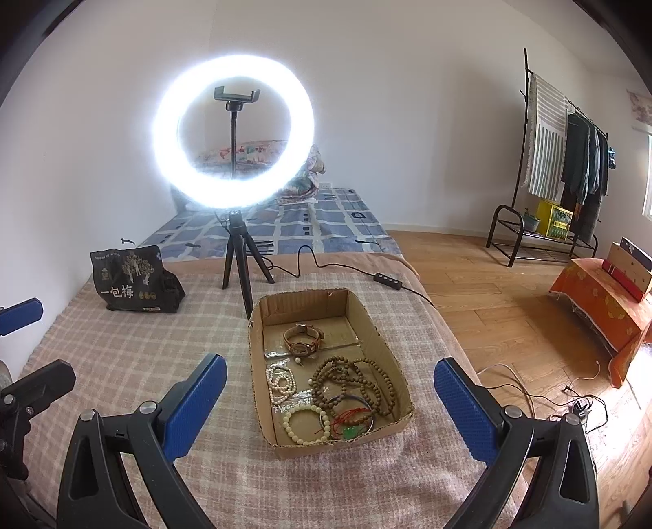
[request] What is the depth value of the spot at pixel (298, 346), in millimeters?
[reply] 367 millimeters.
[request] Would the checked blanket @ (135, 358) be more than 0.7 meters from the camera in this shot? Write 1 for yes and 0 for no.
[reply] 0
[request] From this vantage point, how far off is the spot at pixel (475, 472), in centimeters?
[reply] About 20.7 centimeters from the camera.
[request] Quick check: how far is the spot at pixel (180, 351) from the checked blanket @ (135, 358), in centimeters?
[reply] That's roughly 10.0 centimeters.
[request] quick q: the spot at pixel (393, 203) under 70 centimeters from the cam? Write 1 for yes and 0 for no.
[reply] 0
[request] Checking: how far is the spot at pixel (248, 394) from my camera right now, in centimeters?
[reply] About 31.7 centimeters.
